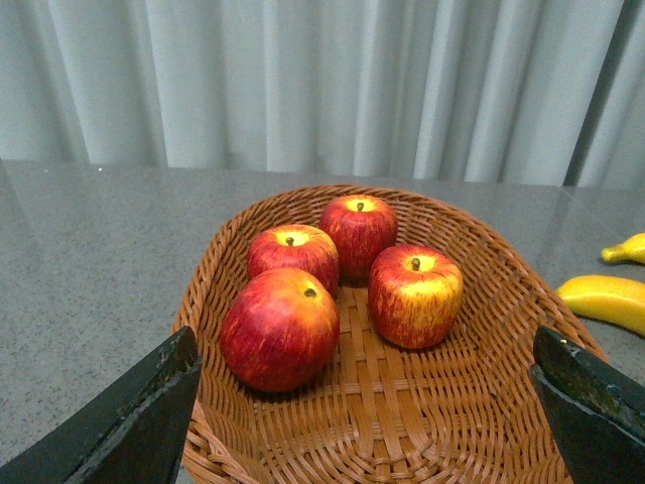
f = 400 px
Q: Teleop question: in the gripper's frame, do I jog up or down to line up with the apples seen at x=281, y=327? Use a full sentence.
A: To aim directly at the apples seen at x=281, y=327, the end effector must shift, in its own frame, down.
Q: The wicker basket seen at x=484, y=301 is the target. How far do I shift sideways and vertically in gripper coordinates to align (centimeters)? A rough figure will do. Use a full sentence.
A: To center the wicker basket seen at x=484, y=301 on the tool axis, the gripper moves 12 cm to the right and 13 cm down.
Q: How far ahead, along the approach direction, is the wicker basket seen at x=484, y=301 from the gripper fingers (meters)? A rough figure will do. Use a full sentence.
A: Depth-wise, along the approach, the wicker basket seen at x=484, y=301 lies in front of the fingers by 0.18 m.
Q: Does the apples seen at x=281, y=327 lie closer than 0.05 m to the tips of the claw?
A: Nope.
